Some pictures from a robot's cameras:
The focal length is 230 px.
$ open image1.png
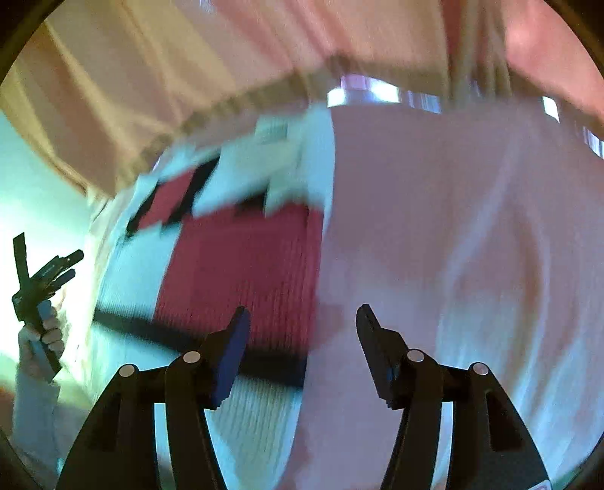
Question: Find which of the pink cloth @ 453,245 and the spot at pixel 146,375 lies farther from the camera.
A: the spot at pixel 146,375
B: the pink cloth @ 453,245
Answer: B: the pink cloth @ 453,245

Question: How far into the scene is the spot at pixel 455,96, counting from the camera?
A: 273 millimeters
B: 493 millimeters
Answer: A: 273 millimeters

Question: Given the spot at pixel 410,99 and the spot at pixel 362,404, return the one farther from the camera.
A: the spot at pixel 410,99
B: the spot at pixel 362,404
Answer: A: the spot at pixel 410,99

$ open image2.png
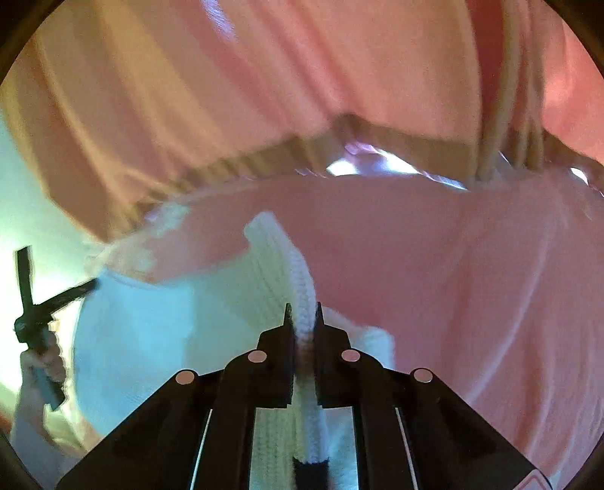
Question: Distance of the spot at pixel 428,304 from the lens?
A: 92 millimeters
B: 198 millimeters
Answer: B: 198 millimeters

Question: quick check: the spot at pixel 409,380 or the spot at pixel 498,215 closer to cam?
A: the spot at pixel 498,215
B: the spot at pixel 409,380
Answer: B: the spot at pixel 409,380

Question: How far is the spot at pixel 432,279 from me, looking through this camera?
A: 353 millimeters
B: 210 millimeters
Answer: B: 210 millimeters

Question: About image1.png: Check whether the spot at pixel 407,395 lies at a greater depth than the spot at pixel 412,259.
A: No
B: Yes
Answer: A: No

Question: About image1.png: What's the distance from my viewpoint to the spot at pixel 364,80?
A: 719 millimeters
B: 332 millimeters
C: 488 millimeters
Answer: B: 332 millimeters

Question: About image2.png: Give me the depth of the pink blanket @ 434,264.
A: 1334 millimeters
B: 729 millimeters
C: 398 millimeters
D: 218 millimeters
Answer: D: 218 millimeters

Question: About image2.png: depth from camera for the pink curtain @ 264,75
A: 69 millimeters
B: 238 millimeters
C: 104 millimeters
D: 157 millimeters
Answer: B: 238 millimeters

